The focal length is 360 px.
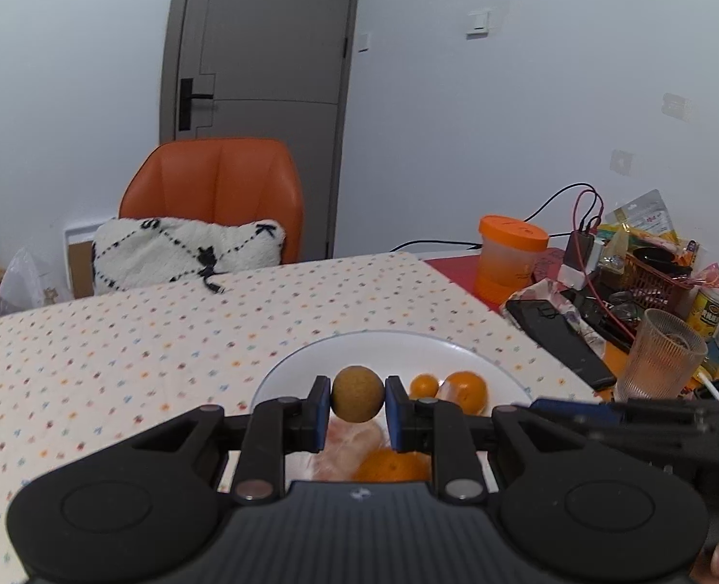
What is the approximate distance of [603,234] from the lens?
0.605 metres

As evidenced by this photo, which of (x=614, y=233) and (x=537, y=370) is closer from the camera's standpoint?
(x=537, y=370)

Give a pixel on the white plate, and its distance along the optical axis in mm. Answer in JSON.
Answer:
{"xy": [286, 368], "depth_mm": 260}

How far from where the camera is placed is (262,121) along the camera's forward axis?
4.837 feet

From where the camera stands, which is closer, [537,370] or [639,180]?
[537,370]

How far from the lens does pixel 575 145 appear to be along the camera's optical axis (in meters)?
0.723

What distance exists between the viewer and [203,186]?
824 millimetres

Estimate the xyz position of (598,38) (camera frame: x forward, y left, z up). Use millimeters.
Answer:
(559, -585, 627)

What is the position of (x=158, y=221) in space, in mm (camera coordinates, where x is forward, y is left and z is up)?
(708, 452, 162)

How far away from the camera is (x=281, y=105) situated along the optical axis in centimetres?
147.9

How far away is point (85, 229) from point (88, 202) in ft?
0.405

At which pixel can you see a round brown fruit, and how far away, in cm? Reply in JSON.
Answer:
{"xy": [358, 393], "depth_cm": 14.3}

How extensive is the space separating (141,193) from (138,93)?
82.2 centimetres

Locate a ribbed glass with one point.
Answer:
(664, 357)

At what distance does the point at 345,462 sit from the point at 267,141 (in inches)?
32.86

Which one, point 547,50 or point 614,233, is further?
point 547,50

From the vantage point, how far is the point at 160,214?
30.77 inches

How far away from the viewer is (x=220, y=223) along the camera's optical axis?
85.7 cm

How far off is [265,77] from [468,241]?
3.782ft

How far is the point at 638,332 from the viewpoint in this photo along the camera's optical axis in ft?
0.921
